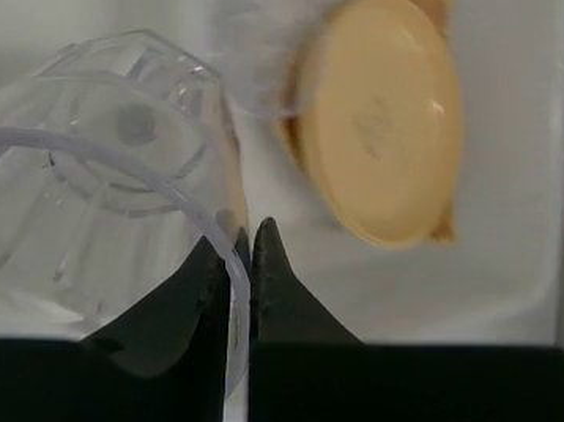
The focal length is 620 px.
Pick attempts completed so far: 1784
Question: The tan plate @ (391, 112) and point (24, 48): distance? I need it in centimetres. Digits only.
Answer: 29.7

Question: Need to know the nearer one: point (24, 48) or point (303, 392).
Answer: point (303, 392)

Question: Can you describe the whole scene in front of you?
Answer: Your dark gripper fingers are closed on the rim of a clear, faceted cup on the left. To the right, a smooth pale yellow oval item sits on top of something brownish, with a blurry see-through object beside it. Everything is over a plain white surface that looks like the inside of a bin or tray.

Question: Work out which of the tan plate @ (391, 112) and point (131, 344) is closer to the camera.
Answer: point (131, 344)

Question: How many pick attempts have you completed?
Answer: 1784 pick attempts

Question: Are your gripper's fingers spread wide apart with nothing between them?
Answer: No, they are closed on the rim of a clear cup.

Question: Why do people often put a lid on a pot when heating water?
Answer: A lid keeps the heat in, so the water boils sooner.

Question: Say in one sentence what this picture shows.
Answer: A dark gripper holds the rim of a clear cup above a white surface, with a pale yellow oval object nearby.

